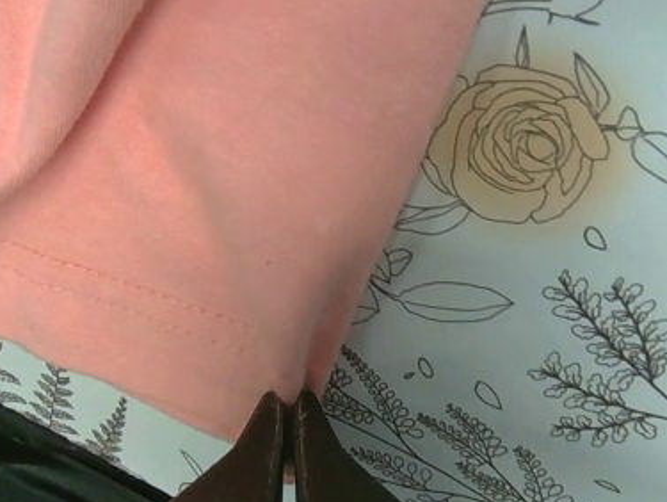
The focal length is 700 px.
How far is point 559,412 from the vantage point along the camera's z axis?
13.3cm

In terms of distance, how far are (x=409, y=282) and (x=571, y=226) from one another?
0.099 ft

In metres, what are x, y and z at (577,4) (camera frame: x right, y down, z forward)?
(0.036, -0.037, 0.110)

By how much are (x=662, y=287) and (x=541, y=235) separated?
0.022 m

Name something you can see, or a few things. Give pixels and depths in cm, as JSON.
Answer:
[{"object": "pink t-shirt", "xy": [139, 118], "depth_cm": 13.4}]

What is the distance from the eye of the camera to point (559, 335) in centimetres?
12.8

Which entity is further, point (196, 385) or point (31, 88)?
point (196, 385)

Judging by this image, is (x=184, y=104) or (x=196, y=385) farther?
(x=196, y=385)

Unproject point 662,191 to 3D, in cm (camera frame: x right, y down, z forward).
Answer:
(5.2, -0.9, 11.5)

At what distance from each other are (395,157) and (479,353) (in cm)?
4.0

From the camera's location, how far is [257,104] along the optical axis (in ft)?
0.421

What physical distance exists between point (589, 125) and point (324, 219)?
48 mm

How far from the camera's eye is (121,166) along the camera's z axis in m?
0.138

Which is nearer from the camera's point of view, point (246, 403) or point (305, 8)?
point (305, 8)

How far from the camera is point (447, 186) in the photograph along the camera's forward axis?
0.410 feet

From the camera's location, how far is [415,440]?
0.145 m

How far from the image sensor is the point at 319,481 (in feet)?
0.305

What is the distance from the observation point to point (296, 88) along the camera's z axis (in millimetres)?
126
